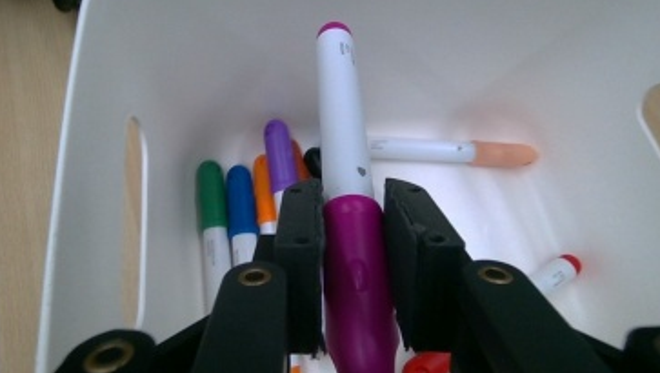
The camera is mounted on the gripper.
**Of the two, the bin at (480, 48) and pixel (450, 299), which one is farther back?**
The bin at (480, 48), by depth.

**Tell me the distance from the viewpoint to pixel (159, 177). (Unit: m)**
Maybe 0.186 meters.

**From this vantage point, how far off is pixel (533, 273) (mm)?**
Somewhere near 256 millimeters.

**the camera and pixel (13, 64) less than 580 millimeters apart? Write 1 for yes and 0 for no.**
1

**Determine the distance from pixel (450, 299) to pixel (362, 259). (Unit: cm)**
Estimated: 2.1 centimeters.

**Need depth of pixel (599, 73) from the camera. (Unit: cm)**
The camera is 22.2 centimeters from pixel (599, 73).

